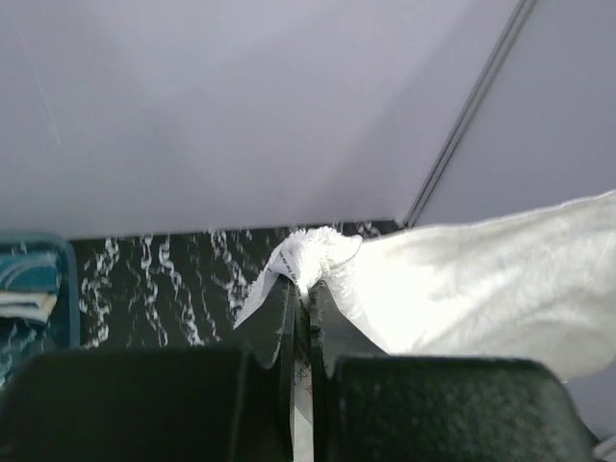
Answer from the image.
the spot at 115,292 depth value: 70 centimeters.
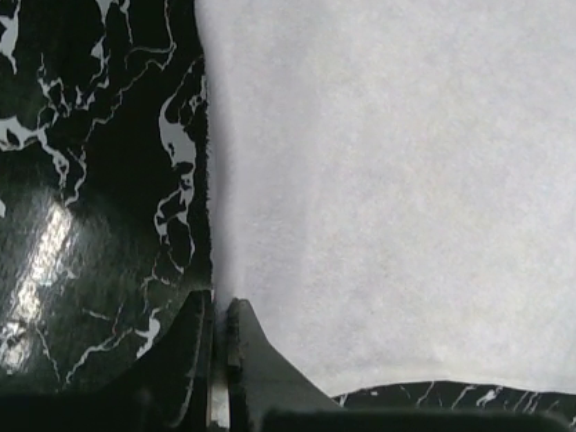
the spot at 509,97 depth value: 36 centimeters.
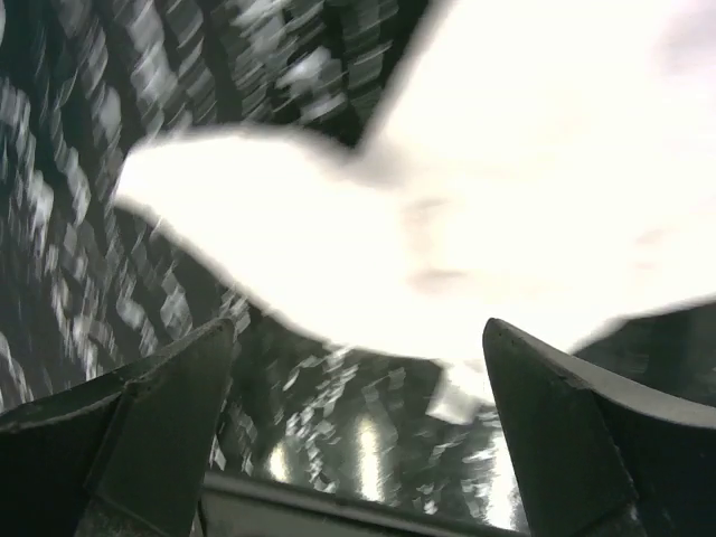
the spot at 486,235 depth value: 30 centimeters.
